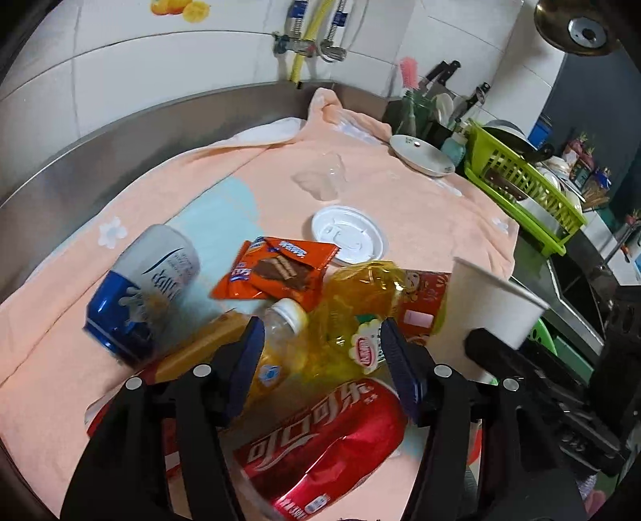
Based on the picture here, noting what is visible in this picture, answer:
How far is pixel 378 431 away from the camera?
0.355ft

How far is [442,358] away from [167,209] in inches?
12.64

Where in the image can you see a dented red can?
(320, 445)

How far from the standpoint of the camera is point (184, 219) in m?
0.268

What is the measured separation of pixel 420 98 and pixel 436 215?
41.0cm

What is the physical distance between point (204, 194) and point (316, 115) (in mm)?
360

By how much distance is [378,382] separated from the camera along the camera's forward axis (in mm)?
141

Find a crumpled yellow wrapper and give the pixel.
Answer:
(360, 304)

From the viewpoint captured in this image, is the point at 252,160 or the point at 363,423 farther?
the point at 252,160

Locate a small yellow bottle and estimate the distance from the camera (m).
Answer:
(277,341), 0.154 m

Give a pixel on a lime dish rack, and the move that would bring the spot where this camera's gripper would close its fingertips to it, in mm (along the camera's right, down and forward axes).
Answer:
[521,184], offset (485, -217, 309)

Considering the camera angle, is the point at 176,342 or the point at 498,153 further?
the point at 498,153

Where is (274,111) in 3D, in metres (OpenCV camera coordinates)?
(-0.101, -0.308, 0.440)

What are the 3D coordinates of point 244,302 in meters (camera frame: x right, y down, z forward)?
(-0.073, 0.040, 0.220)

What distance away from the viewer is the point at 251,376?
0.090 metres

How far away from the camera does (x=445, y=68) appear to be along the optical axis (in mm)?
551

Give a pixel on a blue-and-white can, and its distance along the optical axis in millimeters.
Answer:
(144, 296), 138 millimeters

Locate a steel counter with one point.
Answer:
[119,136]

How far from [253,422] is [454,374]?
0.155 m

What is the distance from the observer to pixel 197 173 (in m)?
0.303

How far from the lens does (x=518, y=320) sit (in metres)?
0.104

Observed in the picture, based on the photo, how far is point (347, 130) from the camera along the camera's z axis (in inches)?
23.06

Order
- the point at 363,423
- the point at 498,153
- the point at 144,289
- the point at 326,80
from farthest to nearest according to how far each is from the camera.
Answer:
the point at 326,80
the point at 498,153
the point at 144,289
the point at 363,423
